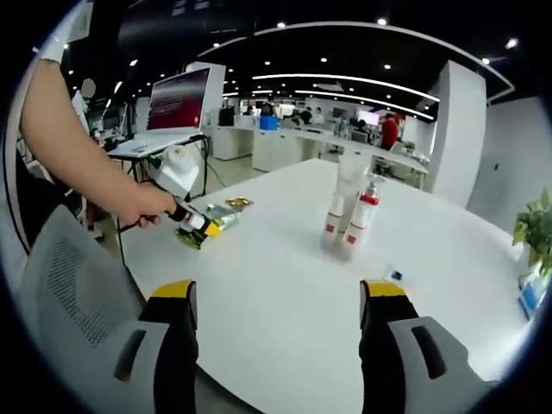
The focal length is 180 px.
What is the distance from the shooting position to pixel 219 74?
3740 mm

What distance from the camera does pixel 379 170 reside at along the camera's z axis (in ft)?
10.736

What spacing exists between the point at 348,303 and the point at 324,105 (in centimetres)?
568.3

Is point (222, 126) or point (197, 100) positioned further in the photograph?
point (222, 126)

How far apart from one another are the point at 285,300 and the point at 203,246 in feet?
0.630

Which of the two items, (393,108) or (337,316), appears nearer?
(337,316)

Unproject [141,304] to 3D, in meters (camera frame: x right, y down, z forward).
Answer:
(-0.207, 0.154, 0.188)

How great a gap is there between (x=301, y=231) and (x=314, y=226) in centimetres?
4.2

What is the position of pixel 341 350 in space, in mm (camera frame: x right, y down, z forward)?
(82, 191, 168)

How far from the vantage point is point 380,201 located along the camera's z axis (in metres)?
0.620

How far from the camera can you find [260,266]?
305mm

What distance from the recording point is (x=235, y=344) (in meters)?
0.172

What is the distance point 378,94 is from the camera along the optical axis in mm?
4392

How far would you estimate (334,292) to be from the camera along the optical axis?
26.1 centimetres

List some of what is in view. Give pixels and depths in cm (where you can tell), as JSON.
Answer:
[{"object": "gold packet", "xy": [239, 202], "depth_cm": 51.9}, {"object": "grey mesh chair", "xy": [78, 276]}, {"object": "pouch", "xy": [217, 220]}, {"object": "bottles", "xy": [356, 216], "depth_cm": 30.0}, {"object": "small sachet", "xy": [395, 276], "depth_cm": 28.4}]

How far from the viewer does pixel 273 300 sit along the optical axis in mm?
243

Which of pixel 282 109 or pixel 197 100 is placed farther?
pixel 282 109

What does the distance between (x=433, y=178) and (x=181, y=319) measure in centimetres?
295.2
